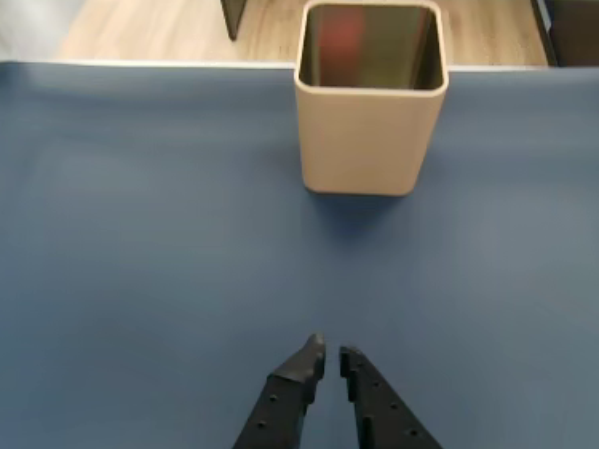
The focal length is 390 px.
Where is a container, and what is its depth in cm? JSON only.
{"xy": [372, 75], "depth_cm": 24.5}
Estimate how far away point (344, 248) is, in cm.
23.8
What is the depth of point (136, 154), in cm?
26.8
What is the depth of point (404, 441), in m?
0.101
